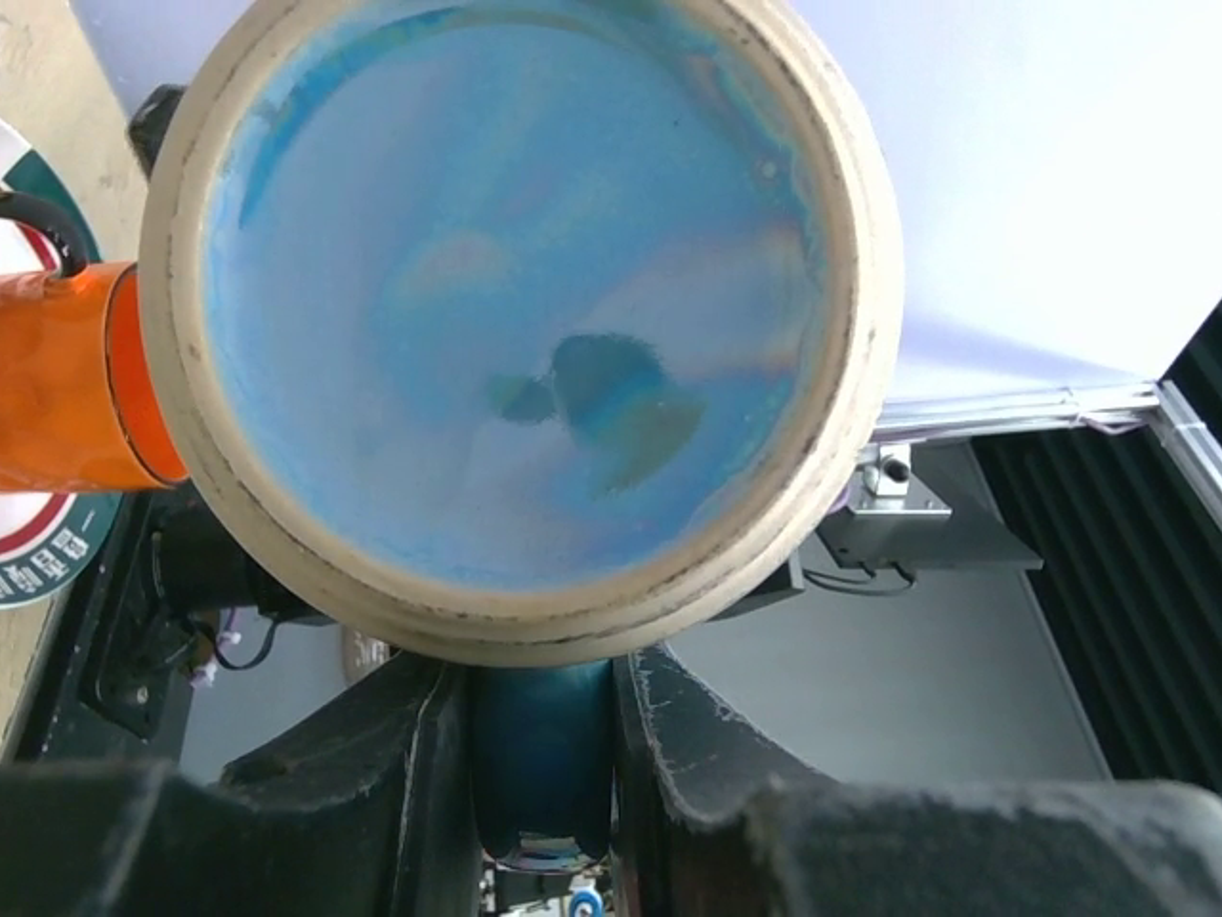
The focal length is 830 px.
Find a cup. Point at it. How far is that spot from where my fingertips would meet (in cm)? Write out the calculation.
Where the fingertips would meet: at (551, 599), depth ≈ 14.8 cm
Cup: at (18, 411), depth ≈ 28.5 cm
Ahead = object depth − fingertip depth = 28.5 − 14.8 = 13.7 cm
Right of the fingertips ≈ -19.3 cm
Down from the fingertips ≈ -4.2 cm
Distance = √(ahead² + right² + down²) = √(13.7² + (-19.3)² + (-4.2)²) = 24.0 cm
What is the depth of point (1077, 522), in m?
2.713
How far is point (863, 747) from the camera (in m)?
2.662
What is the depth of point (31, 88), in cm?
42.2
